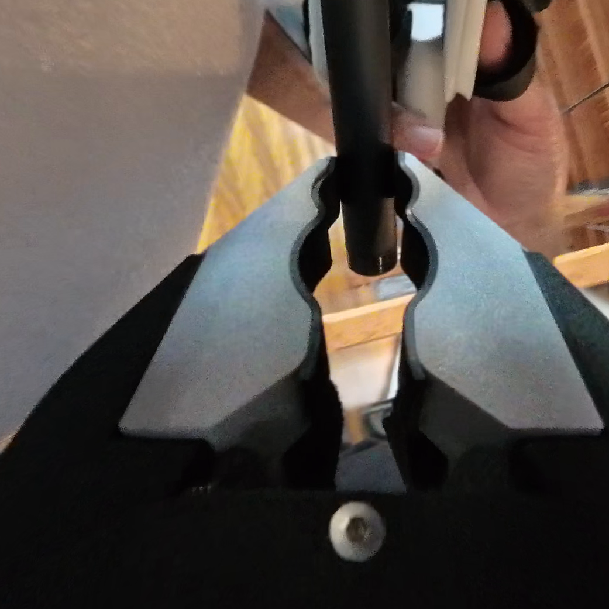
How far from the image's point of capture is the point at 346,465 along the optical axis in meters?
0.340

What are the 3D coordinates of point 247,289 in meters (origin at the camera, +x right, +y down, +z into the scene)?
(-0.009, -0.004, 0.090)

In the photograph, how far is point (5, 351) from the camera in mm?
90

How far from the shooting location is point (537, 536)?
2.09 inches

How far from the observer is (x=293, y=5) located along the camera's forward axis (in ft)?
0.551

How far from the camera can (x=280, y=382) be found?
0.075 m

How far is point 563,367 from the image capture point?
7.0cm

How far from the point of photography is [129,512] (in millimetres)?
65

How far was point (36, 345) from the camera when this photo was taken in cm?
9.5

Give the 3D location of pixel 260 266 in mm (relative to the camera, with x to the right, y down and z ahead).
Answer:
(-8, -9, 94)

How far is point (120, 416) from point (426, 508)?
4.3cm

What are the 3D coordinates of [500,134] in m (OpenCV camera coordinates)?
(0.090, -0.078, 0.193)

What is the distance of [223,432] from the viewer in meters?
0.072
